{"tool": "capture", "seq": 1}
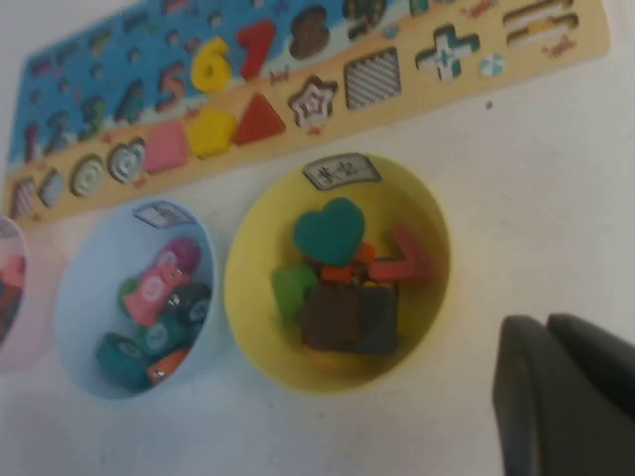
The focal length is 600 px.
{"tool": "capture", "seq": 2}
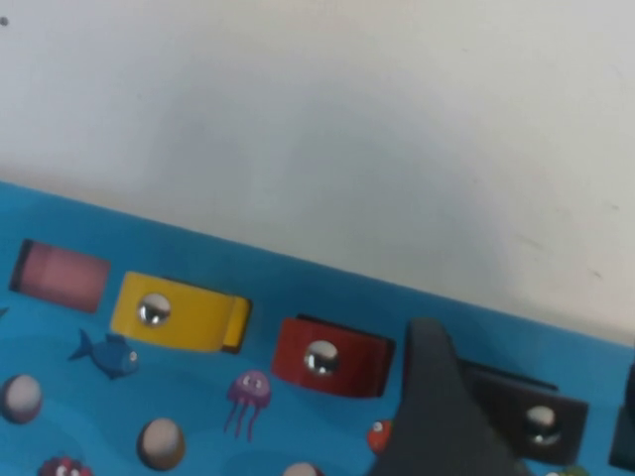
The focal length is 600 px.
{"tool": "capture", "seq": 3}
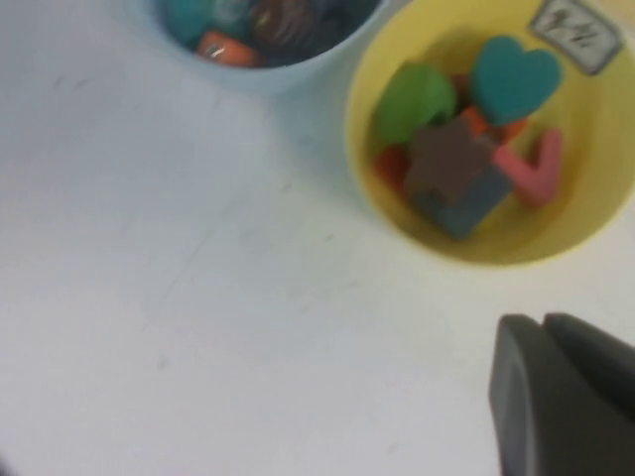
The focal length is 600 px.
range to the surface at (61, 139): 29.6 centimeters.
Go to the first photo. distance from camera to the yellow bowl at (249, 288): 33.0 centimeters.
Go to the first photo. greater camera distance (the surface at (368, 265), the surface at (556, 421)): The surface at (368, 265).
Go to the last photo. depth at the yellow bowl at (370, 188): 26.1 centimeters.
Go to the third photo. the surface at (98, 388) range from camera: 28.1 centimeters.
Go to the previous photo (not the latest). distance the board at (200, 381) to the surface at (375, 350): 5.4 centimeters.
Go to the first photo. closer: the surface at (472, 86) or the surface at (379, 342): The surface at (379, 342).
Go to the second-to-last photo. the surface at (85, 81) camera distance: 17.6 centimeters.
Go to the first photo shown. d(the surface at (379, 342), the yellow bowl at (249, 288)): 7.9 centimeters.
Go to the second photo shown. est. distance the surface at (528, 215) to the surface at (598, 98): 3.7 centimeters.
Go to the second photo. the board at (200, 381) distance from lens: 15.3 centimeters.
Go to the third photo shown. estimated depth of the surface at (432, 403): 27.5 centimeters.
